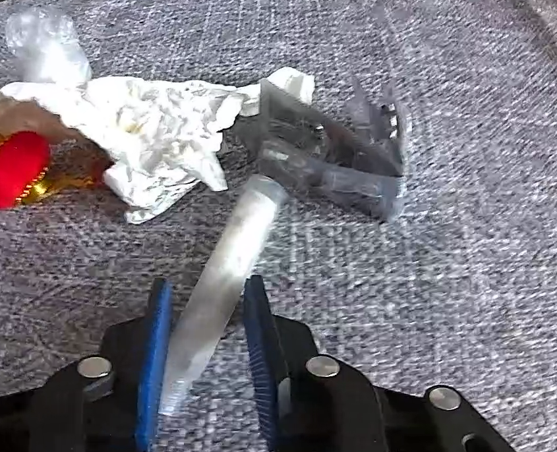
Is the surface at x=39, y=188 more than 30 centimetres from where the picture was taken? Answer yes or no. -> No
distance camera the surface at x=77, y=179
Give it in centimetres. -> 15.6 centimetres
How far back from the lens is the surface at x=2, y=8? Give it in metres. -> 0.255 metres
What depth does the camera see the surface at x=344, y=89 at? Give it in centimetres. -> 17.7 centimetres
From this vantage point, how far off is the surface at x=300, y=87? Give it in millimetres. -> 166 millimetres
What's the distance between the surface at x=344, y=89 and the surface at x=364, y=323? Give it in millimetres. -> 105 millimetres
